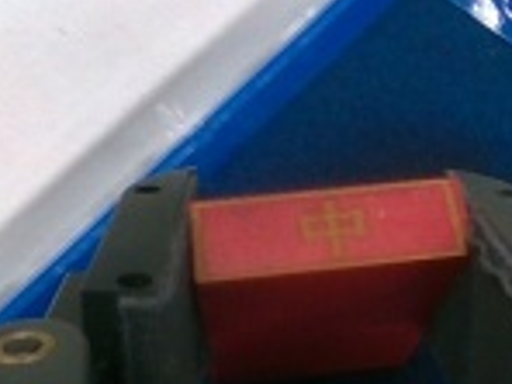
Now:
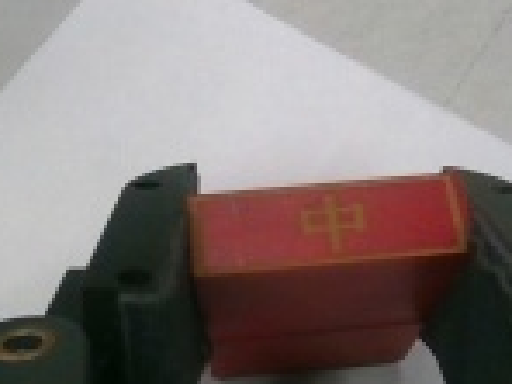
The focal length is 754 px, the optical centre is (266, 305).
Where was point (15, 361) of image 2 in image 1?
on the gripper
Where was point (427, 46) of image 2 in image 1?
out of view
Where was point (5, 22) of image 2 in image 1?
out of view
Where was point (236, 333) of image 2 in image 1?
on the gripper
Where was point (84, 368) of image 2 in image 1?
on the gripper
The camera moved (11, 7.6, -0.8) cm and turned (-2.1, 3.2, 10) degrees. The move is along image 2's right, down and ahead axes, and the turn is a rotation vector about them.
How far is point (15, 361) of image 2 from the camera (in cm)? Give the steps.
Same point in image 1: it moves with the camera, so can't triangulate
Depth by eye ~ 7.2 cm
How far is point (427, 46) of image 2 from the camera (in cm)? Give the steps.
Same point in image 1: out of view, so can't triangulate
Depth by eye ~ 14.4 cm
